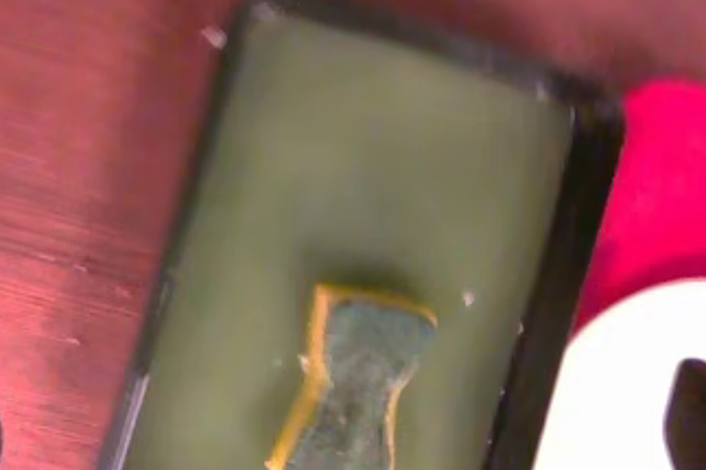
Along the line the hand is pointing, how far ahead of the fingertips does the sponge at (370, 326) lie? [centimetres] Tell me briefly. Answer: Close to 18.2 cm.
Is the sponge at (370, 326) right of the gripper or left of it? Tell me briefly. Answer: Right!
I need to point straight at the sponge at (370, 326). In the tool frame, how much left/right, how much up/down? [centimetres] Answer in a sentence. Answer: Move 1.5 cm to the right and 13.9 cm down.
